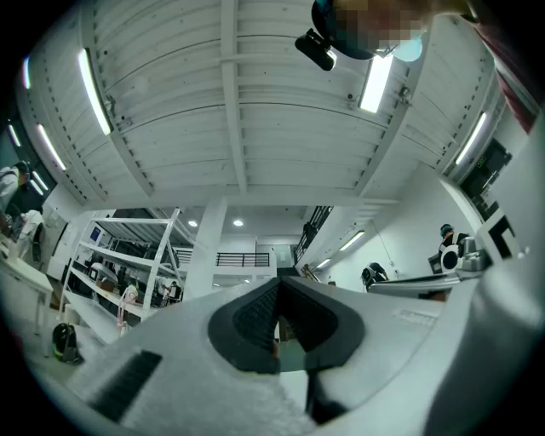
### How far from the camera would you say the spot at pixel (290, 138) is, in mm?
1558 mm

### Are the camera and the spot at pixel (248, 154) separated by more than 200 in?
no

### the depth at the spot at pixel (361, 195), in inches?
87.2 in

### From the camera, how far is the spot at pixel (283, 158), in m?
1.811 m

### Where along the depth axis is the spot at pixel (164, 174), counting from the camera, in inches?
71.4 in

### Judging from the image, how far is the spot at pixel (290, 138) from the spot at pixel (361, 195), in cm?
171.7 cm

